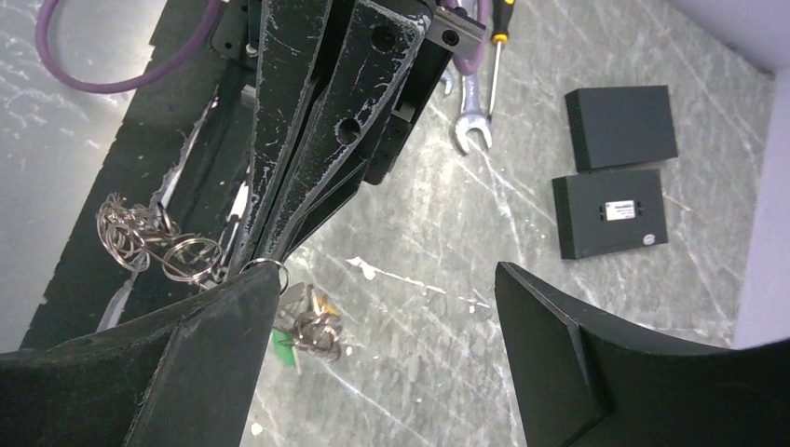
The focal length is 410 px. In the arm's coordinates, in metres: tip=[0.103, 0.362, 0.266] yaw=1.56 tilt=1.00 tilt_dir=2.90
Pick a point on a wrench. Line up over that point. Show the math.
Wrench: at (472, 120)
Where the gripper would land: (307, 263)
Error right in the image: about 0.178 m
Error up in the image: about 0.159 m
Image right, in the arm's axes = (cos(yaw), sin(yaw)) = (cos(1.56), sin(1.56)) = (0.011, 1.000)
Image up, in the arm's axes = (-sin(yaw), cos(yaw)) = (-1.000, 0.011)
Move = error right * image right + error up * image up = 0.178 * (0.011, 1.000) + 0.159 * (-1.000, 0.011) = (-0.157, 0.180) m
Goal = tip + move = (0.103, 0.362) + (-0.157, 0.180) = (-0.054, 0.542) m
Distance to move = sqrt((-0.157)^2 + 0.180^2) = 0.239 m
Lined up to begin with (within 0.02 m)? 0.239 >= 0.02, so no
